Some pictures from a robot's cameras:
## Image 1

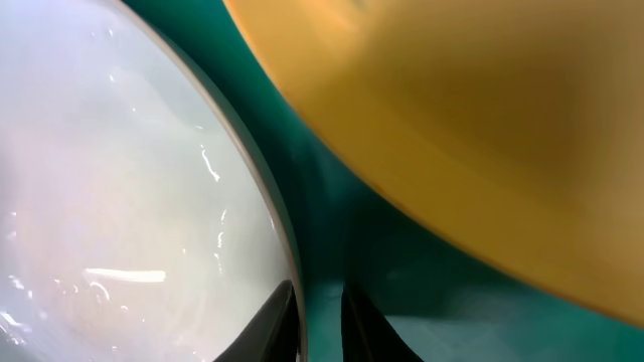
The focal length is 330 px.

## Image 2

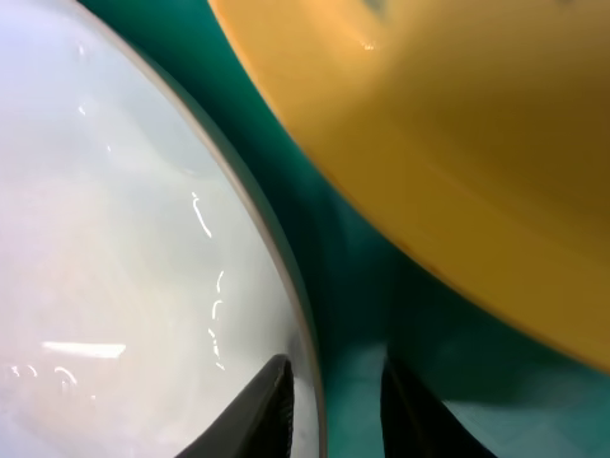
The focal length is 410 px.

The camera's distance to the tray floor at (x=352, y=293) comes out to 9.3 centimeters.
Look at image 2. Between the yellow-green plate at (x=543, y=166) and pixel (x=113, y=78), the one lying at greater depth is pixel (x=113, y=78).
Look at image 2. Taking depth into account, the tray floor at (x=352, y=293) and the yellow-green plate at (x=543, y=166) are 4.7 centimeters apart.
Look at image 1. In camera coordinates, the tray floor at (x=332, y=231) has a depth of 9.1 centimeters.
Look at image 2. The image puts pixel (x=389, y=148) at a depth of 7.9 centimeters.
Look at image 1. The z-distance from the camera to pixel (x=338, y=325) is 10.0 centimeters.
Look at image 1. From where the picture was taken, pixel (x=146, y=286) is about 11.6 centimeters away.
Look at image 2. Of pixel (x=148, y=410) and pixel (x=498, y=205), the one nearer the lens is pixel (x=498, y=205).
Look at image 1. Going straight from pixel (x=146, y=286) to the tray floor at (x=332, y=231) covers 7.4 centimeters.
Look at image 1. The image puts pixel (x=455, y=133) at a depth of 7.3 centimeters.
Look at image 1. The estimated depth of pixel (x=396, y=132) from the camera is 7.5 centimeters.
